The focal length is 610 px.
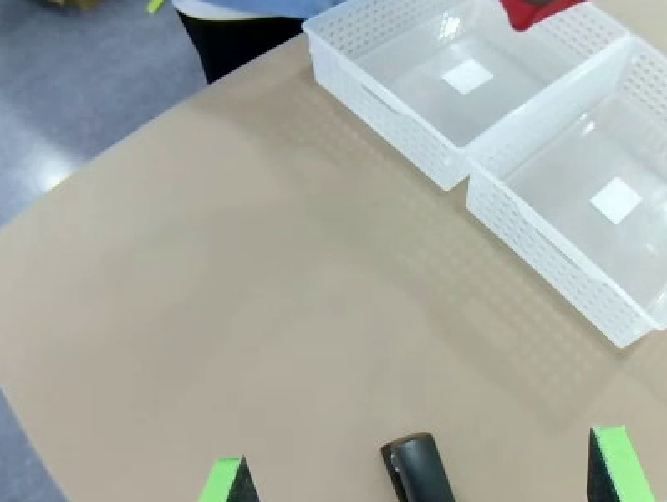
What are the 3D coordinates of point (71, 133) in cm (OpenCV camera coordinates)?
(-83.4, -38.0, 178.8)

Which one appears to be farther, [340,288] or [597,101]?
[597,101]

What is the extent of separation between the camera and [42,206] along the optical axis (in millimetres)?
548

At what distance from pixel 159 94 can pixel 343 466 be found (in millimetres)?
1669

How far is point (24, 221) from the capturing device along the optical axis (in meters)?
0.540

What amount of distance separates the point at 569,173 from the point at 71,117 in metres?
1.695

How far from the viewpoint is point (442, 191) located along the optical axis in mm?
560

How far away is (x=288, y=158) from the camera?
1.894 feet

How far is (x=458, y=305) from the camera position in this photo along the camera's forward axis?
501 mm

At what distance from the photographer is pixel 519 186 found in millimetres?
562

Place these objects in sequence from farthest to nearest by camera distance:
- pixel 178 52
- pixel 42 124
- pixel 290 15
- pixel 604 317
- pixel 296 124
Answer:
pixel 178 52 → pixel 42 124 → pixel 290 15 → pixel 296 124 → pixel 604 317

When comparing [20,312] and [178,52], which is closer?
[20,312]

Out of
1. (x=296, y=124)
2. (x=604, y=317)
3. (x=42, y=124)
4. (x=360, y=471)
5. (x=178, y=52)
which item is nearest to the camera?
(x=360, y=471)

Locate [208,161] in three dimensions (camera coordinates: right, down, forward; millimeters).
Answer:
(-121, -87, 574)

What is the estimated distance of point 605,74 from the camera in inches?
23.08

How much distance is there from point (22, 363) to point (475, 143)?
429 millimetres

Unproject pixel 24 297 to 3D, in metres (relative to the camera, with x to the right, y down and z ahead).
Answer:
(-0.281, 0.038, 0.501)

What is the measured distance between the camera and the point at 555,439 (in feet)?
1.457

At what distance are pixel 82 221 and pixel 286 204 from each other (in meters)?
0.195

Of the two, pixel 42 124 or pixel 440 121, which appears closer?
pixel 440 121

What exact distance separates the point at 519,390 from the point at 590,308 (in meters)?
0.095

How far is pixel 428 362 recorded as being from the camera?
47.6 cm

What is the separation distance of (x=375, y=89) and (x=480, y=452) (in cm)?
32.0
